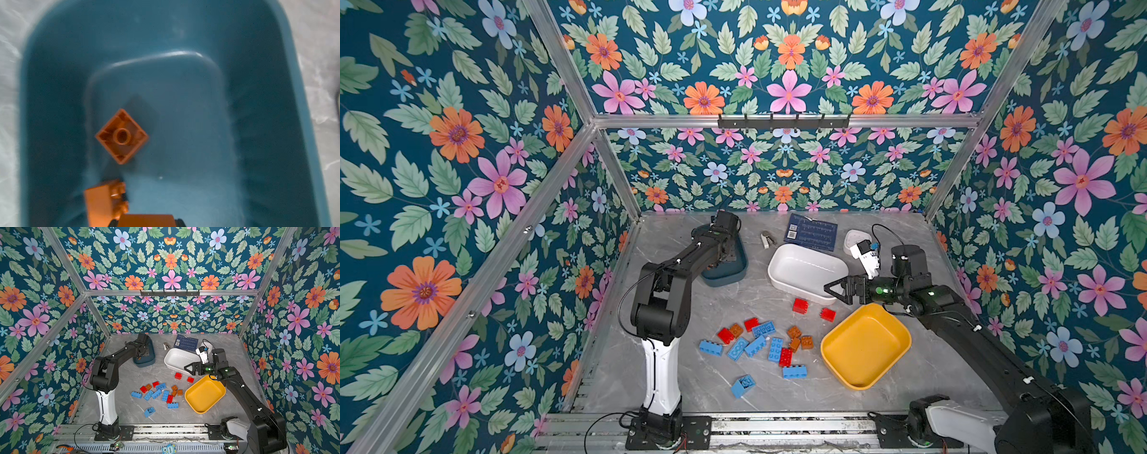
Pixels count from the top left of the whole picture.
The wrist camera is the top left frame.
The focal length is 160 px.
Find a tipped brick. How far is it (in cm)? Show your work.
Pixel: (101, 206)
Endpoints: (87, 209), (128, 203)
Span in pixels = sqrt((128 - 87)**2 + (209 - 203)**2) = 41 px
Real span ~ 3.4 cm
Distance from the camera = focal length * real span / span in pixels = 160 * 3.4 / 41 = 13.3 cm
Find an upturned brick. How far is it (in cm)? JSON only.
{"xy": [121, 137], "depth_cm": 14.0}
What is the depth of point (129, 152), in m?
0.139
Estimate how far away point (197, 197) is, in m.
0.142
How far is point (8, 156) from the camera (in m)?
0.173
